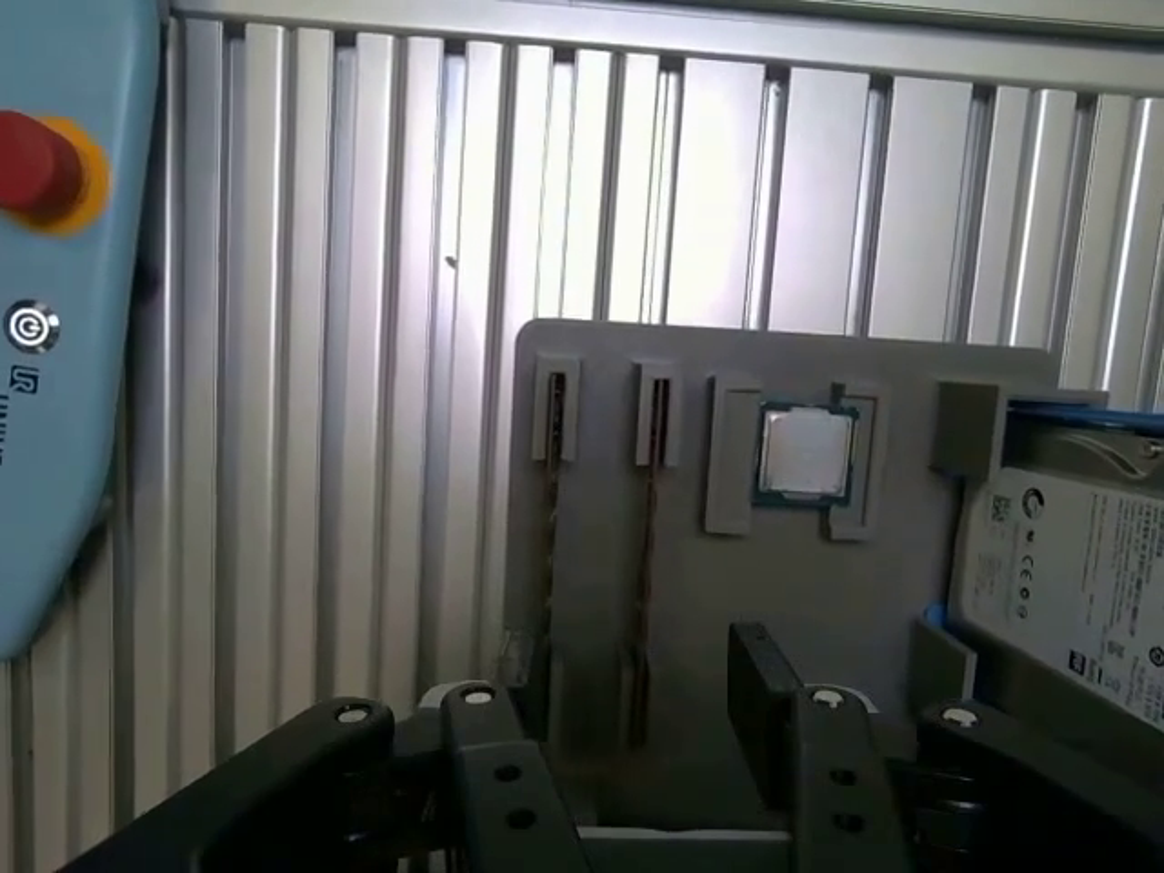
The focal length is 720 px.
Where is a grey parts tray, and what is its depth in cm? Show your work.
Pixel: (839, 577)
Opposite edges: (508, 565), (943, 592)
Size in the image = sqrt((943 - 508)^2 + (592 - 565)^2) = 436 px
Actual size ≈ 17.1 cm
Depth = focal length * actual size / size in the image = 720 * 17.1 / 436 = 28.2 cm
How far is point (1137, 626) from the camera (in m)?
0.190
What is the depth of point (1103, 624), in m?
0.201
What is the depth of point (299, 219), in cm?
26.5
